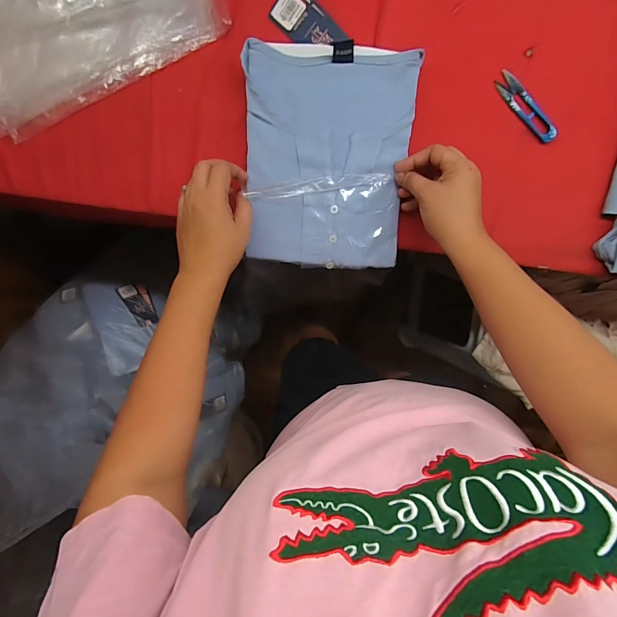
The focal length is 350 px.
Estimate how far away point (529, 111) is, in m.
0.435
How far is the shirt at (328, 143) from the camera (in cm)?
44.1
